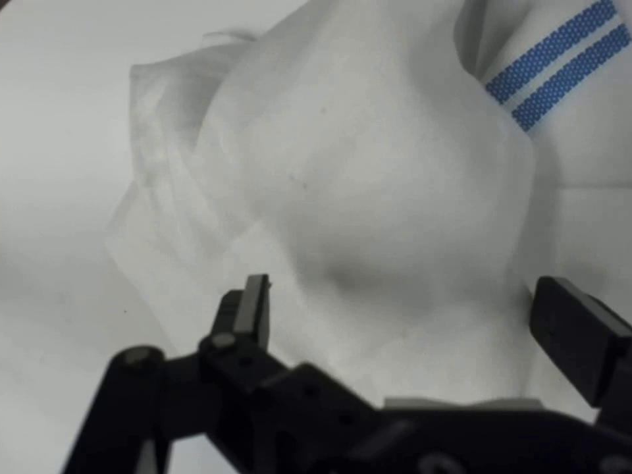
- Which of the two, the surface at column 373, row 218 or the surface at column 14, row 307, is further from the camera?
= surface at column 14, row 307
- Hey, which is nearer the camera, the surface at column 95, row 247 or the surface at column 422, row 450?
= surface at column 422, row 450
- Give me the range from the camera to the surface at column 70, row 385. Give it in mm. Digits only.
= 355
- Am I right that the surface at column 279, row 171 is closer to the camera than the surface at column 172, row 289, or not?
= Yes.
